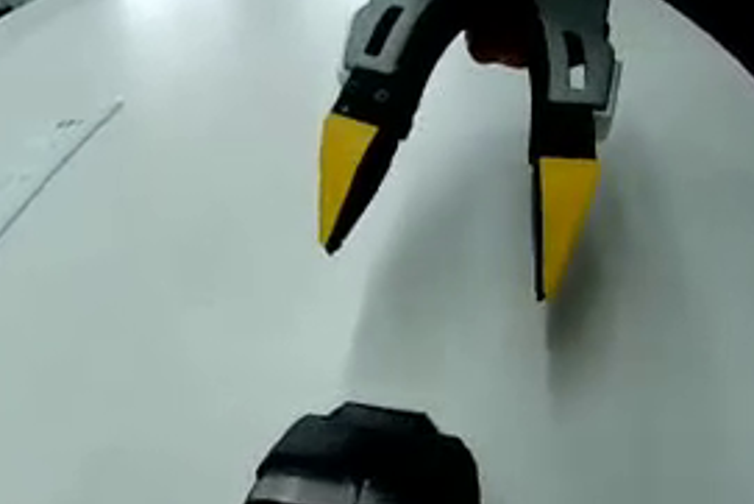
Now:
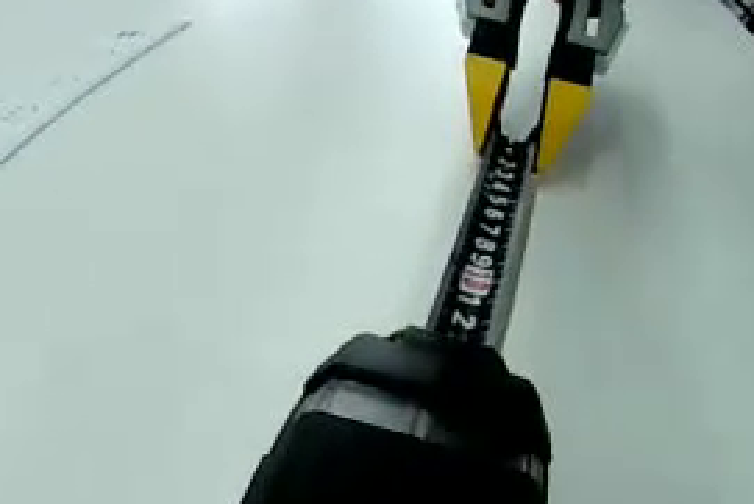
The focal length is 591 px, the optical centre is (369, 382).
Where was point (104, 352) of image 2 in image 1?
[94, 444]
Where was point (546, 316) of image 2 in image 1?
[499, 337]
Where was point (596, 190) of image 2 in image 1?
hidden
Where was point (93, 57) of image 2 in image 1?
[38, 151]
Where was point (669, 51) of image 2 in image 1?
hidden
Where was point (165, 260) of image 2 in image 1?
[135, 347]
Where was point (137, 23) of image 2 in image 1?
[75, 109]
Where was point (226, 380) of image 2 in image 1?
[208, 453]
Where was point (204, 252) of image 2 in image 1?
[170, 333]
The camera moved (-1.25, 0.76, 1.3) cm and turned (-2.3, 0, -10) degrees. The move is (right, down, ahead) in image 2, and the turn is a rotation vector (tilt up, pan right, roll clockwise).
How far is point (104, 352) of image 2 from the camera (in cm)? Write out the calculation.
Same point in image 1: (94, 444)
Lens distortion: too large to triangulate
Estimated depth ≈ 19.2 cm
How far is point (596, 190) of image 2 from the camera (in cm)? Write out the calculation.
Same point in image 1: hidden, so can't triangulate
Estimated depth ≈ 27.1 cm
